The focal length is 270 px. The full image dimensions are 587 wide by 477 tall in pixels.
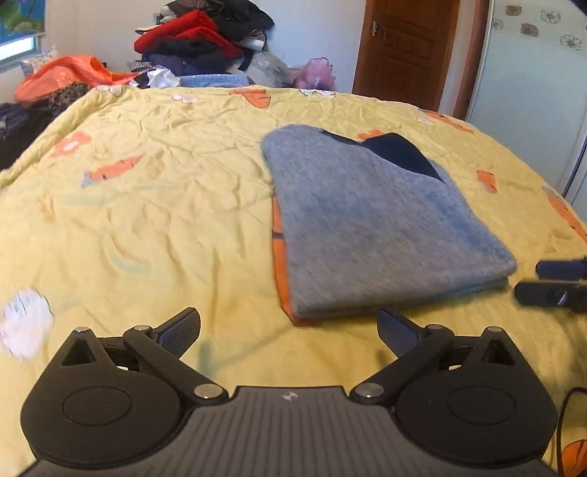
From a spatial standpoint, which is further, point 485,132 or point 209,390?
point 485,132

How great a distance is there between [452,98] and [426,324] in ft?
8.974

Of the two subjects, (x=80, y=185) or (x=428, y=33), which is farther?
(x=428, y=33)

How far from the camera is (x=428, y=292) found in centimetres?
17.7

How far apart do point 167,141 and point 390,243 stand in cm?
34.6

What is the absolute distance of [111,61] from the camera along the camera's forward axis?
1758 mm

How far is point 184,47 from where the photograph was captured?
120.9 centimetres

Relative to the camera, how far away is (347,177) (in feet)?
0.753

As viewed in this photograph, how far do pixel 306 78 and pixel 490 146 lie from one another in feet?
5.428

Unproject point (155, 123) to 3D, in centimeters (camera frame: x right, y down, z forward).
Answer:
(-23.8, -21.4, 41.4)

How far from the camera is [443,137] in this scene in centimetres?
53.4

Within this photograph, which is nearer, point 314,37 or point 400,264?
point 400,264

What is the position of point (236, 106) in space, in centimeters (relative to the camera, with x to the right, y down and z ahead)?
(-10.6, -27.9, 50.4)

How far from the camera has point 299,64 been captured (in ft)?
6.474

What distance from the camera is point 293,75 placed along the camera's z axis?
5.962ft

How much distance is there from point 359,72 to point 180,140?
226.0 cm

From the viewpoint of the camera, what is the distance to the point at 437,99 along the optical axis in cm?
214.1

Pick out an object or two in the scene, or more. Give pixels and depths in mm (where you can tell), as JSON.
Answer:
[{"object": "folded grey garment", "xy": [371, 224], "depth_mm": 207}, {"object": "orange bag", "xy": [69, 73]}, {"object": "yellow bedspread", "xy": [146, 219], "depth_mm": 232}, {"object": "brown door", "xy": [407, 48], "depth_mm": 1820}]
